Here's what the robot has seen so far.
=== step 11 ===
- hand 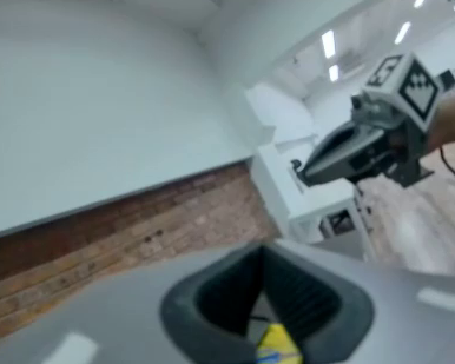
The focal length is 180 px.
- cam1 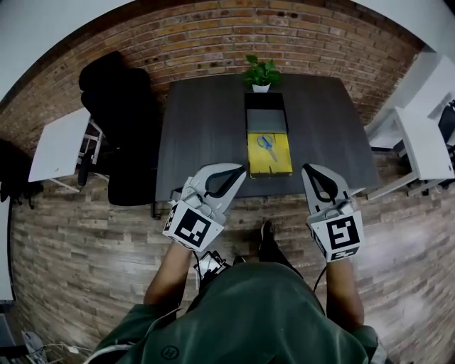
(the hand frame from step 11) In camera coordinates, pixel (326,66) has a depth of 13.2 ft.
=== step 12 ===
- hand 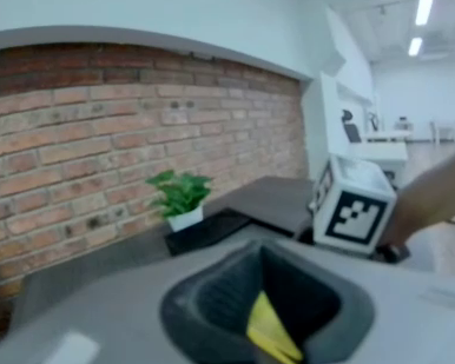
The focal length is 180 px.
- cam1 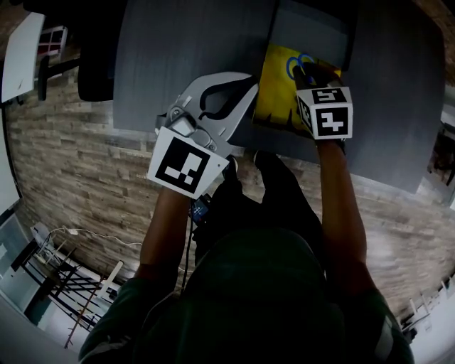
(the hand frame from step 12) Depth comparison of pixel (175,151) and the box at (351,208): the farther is pixel (175,151).
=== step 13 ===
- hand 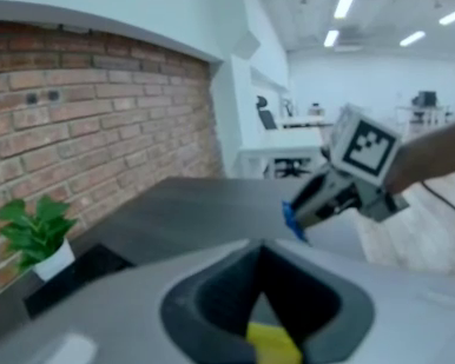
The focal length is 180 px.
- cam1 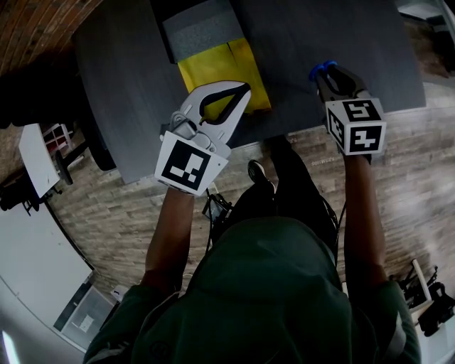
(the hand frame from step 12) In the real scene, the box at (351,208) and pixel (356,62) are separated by 13.6 ft, point to point.
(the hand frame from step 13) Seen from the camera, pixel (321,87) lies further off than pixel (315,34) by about 3.7 ft.
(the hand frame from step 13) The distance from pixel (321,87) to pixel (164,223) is 20.7 ft.
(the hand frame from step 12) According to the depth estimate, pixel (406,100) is 11.0 ft from the camera.
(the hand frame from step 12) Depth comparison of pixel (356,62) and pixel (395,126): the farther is pixel (395,126).
